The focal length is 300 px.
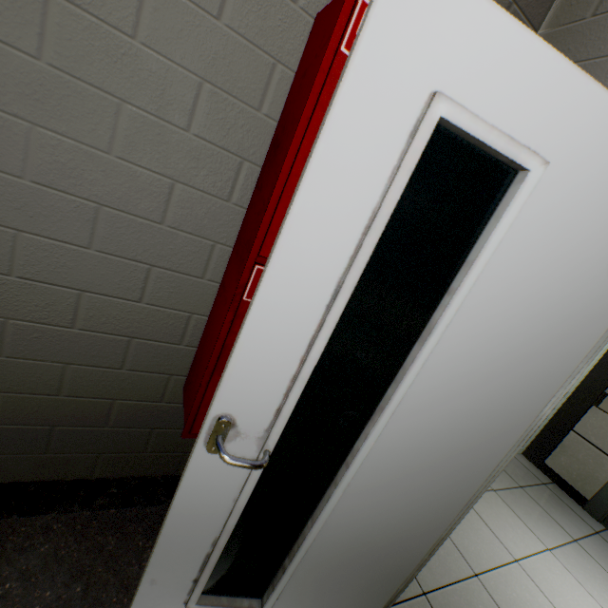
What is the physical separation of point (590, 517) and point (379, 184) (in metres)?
4.39

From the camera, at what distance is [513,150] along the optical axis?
651mm

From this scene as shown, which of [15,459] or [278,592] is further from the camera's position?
[15,459]

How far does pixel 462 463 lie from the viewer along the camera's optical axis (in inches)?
39.8

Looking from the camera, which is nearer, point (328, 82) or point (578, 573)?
point (328, 82)

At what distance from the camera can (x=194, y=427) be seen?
1.24m

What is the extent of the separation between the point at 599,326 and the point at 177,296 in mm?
1442

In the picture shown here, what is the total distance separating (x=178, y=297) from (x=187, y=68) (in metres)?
0.80

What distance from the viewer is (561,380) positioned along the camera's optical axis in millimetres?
933

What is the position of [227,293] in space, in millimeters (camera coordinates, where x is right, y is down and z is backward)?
(-298, -43, -1185)

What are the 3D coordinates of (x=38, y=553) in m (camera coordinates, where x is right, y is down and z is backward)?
(-1.05, 0.98, -1.20)

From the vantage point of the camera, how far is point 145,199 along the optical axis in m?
1.08

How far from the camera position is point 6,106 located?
861 mm

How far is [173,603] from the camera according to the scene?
1.09 meters

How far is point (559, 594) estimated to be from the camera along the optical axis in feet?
6.76

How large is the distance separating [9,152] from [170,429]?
51.0 inches

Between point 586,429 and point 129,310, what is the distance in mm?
4517

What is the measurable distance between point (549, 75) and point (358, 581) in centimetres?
168

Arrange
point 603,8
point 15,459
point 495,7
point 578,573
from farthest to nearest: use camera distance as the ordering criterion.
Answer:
point 578,573
point 15,459
point 603,8
point 495,7

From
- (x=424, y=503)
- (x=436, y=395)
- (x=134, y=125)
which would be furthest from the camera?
(x=424, y=503)

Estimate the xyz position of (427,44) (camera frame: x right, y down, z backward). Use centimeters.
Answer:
(23, -49, -57)

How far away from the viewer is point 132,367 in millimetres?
1339

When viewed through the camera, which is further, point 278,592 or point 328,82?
point 278,592
